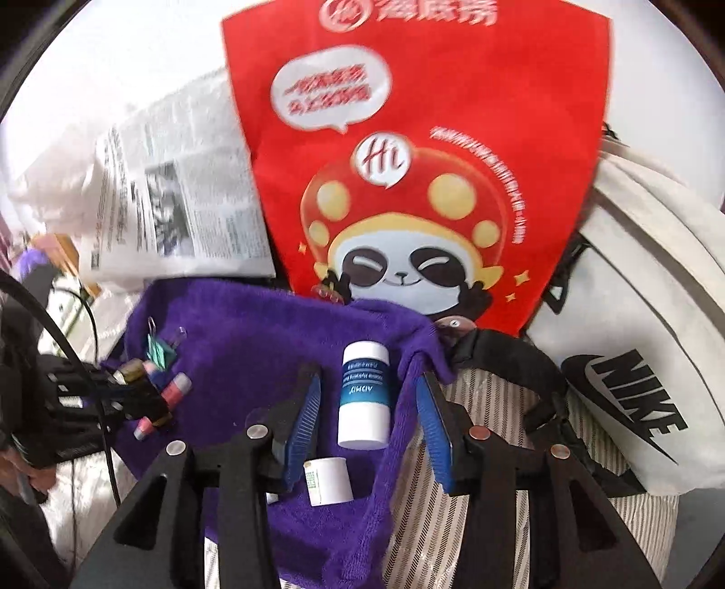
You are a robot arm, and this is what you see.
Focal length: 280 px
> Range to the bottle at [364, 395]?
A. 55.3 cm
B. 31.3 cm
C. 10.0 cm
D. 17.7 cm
D.
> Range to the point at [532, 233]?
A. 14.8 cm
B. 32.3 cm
A.
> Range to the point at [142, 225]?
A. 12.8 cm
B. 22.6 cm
B.
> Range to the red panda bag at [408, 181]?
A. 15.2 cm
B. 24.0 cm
A.
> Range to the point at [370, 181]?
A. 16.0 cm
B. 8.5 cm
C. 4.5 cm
A.
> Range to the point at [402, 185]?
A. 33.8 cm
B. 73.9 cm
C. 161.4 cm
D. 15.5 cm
D.
